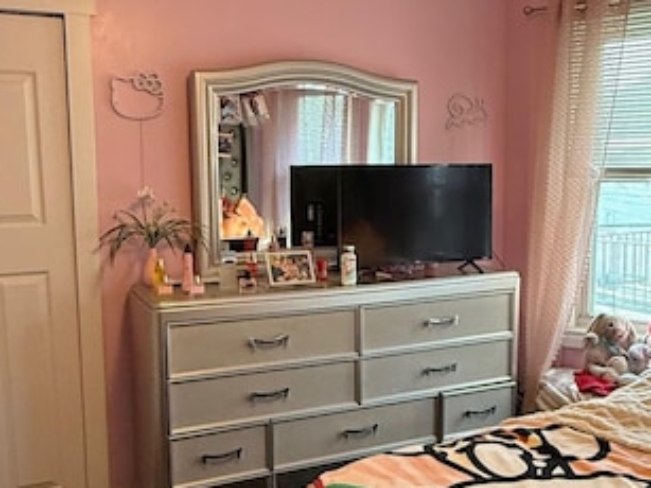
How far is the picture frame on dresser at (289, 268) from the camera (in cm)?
307.8
